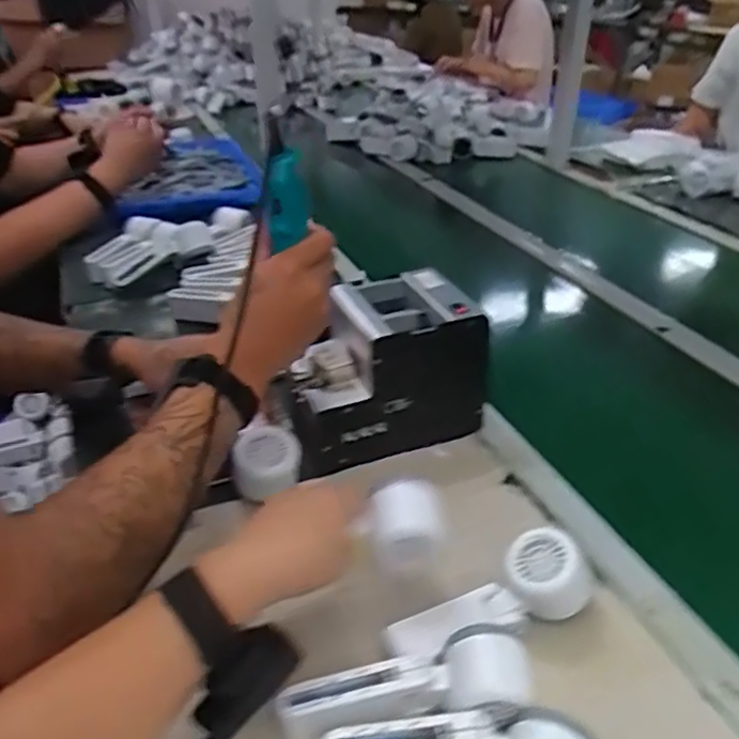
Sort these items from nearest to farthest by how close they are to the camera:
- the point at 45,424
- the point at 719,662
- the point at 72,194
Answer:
the point at 719,662 < the point at 72,194 < the point at 45,424

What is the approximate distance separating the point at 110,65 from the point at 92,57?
0.218ft

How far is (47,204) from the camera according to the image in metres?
1.018

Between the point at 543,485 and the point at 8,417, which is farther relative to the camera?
the point at 8,417

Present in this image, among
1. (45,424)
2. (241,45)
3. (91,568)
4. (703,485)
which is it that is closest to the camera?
(91,568)

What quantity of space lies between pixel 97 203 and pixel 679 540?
1.278 metres

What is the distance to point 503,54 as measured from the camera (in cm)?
213.9

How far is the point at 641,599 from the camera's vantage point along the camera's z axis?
1.744 feet

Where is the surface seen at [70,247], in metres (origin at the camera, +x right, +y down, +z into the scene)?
(-0.476, -0.194, 1.089)

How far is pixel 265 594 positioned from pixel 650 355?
3.256ft

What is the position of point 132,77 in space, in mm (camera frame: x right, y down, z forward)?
(-663, -816, 1914)

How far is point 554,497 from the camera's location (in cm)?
64.6

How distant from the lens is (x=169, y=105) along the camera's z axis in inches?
46.68

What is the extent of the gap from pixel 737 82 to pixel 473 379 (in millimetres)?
1335

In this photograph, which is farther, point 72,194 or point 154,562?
point 72,194

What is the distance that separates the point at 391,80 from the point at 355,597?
1878mm

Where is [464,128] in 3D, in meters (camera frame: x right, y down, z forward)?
(0.221, -0.558, 1.576)

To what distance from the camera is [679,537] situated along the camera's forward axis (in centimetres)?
140.0

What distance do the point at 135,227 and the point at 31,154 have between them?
360mm

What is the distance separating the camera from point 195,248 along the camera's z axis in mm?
973

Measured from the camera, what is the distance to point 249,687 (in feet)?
1.350

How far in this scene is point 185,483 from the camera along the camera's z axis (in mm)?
481
